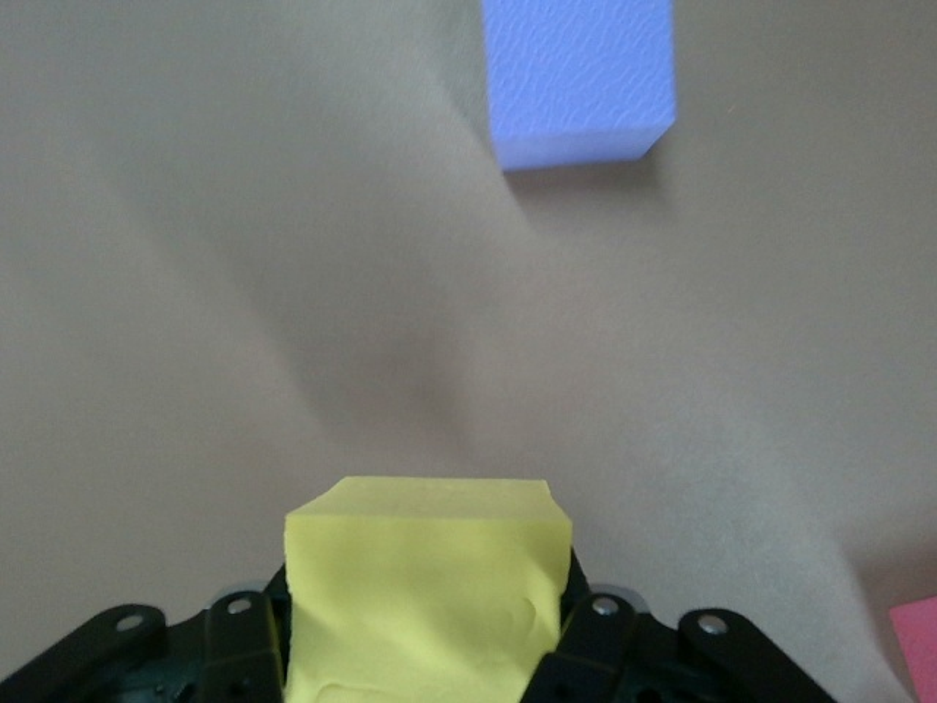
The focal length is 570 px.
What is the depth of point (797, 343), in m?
0.256
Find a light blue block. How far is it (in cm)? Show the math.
Location: (580, 69)
Opposite edges: (488, 85), (672, 76)
Span in pixels = sqrt((672 - 488)^2 + (85 - 76)^2) = 184 px
True span ≈ 6.2 cm
Depth = focal length * true span / span in pixels = 570 * 6.2 / 184 = 19.2 cm
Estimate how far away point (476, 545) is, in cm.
12.2
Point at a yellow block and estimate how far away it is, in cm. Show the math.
Location: (428, 582)
Opposite edges: (290, 590), (562, 590)
Span in pixels = 562 - 290 = 272 px
True span ≈ 5.9 cm
Depth = focal length * true span / span in pixels = 570 * 5.9 / 272 = 12.4 cm
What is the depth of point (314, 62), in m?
0.251
